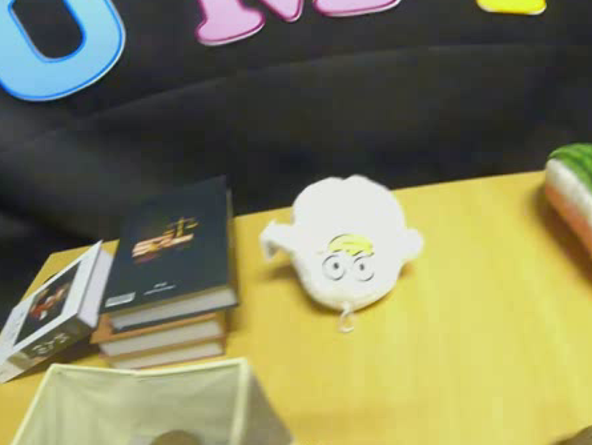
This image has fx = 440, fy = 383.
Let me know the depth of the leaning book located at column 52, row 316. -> Somewhere near 50.2 centimetres.
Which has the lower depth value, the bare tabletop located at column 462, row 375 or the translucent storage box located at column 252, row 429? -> The translucent storage box is closer to the camera.
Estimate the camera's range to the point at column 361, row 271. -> Maybe 49.0 centimetres.
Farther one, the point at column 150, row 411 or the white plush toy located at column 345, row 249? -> The white plush toy located at column 345, row 249, it's more distant.
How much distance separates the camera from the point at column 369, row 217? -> About 52.8 centimetres.
